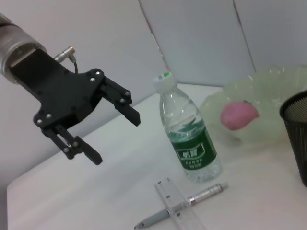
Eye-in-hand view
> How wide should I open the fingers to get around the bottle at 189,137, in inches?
About 2.3 inches
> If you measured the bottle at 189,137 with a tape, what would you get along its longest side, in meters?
About 0.179 meters
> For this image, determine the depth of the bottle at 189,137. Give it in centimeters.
About 42.2 centimeters
